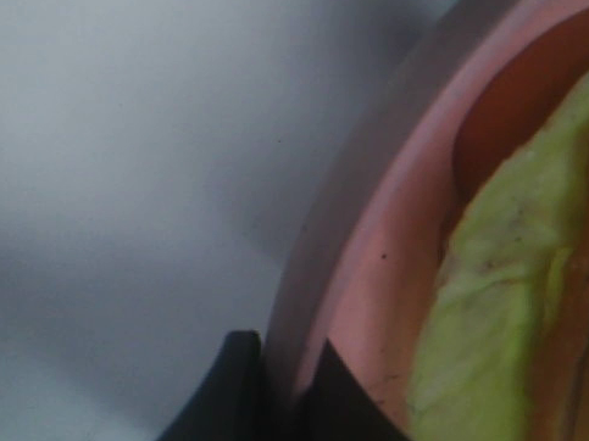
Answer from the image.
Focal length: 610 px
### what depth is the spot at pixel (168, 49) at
19.7 centimeters.

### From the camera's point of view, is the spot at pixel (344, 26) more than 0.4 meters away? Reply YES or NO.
NO.

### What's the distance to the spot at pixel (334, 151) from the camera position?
24.9 centimeters.

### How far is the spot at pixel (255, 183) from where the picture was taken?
23.4 centimeters.

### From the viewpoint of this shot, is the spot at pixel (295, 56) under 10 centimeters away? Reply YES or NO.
NO.

